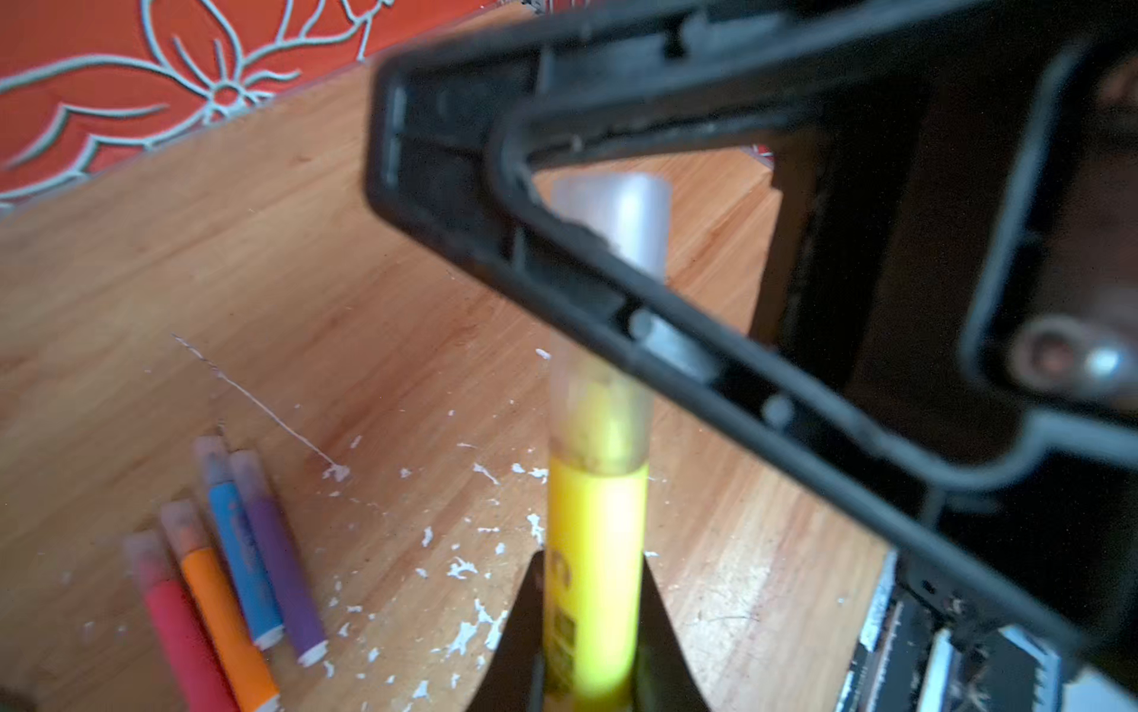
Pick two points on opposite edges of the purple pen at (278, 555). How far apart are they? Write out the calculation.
Physical span: about 13.5 cm
Edges: (243, 450), (315, 662)
Span in pixels = sqrt((315 - 243)^2 + (662 - 450)^2) = 224 px
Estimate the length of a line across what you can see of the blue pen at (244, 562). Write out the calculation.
Physical span: about 13.6 cm
Edges: (203, 436), (272, 646)
Span in pixels = sqrt((272 - 203)^2 + (646 - 436)^2) = 221 px
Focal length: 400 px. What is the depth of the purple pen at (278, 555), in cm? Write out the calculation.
Distance = focal length * physical span / span in pixels = 400 * 13.5 / 224 = 24.1 cm
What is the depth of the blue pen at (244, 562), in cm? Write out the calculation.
Distance = focal length * physical span / span in pixels = 400 * 13.6 / 221 = 24.6 cm
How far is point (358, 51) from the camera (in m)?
0.506
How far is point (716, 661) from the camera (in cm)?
26.2
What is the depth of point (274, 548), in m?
0.248
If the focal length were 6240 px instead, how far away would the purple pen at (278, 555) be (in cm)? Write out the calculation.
Distance = focal length * physical span / span in pixels = 6240 * 13.5 / 224 = 376.1 cm
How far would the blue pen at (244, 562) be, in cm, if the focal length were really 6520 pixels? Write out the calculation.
Distance = focal length * physical span / span in pixels = 6520 * 13.6 / 221 = 401.2 cm
